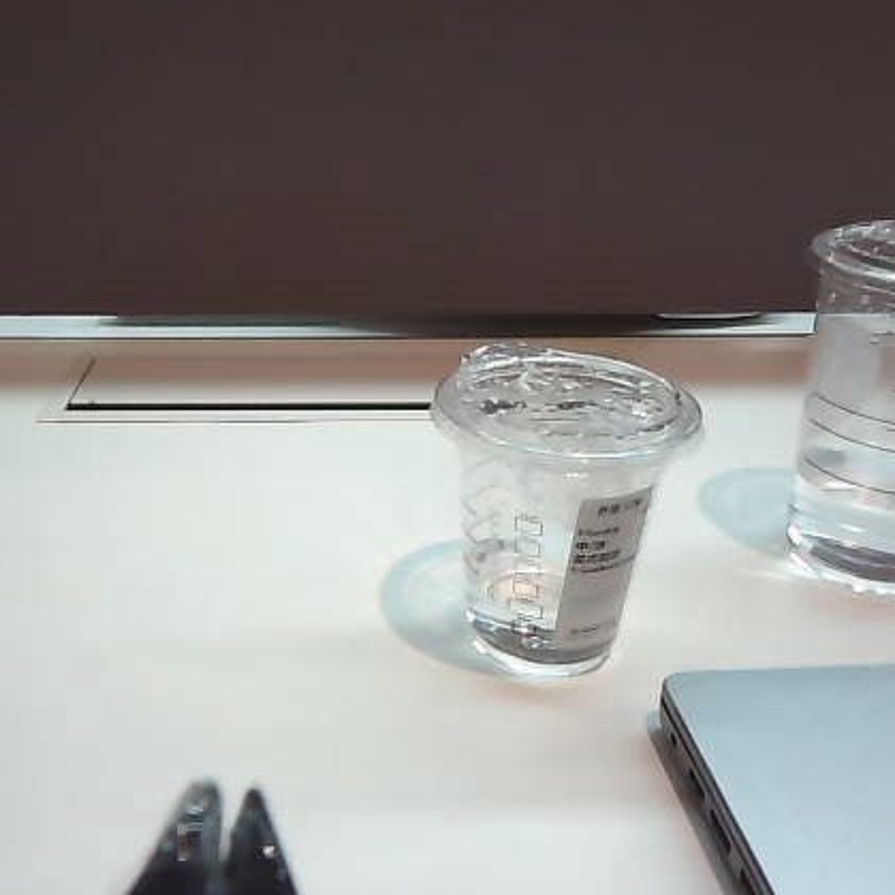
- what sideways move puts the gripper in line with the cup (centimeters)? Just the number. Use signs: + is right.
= 9.1
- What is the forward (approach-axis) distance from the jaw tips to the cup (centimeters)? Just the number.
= 22.2
